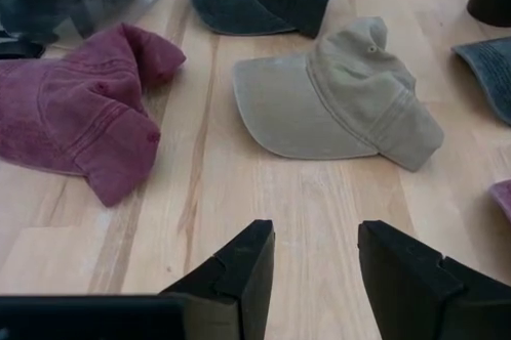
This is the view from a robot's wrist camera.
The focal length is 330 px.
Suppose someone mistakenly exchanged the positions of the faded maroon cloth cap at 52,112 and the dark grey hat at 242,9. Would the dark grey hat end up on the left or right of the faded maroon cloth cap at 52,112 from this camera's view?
left
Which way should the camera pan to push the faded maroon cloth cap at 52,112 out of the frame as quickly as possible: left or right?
right
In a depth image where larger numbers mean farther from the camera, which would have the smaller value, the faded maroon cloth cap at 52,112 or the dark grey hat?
the faded maroon cloth cap
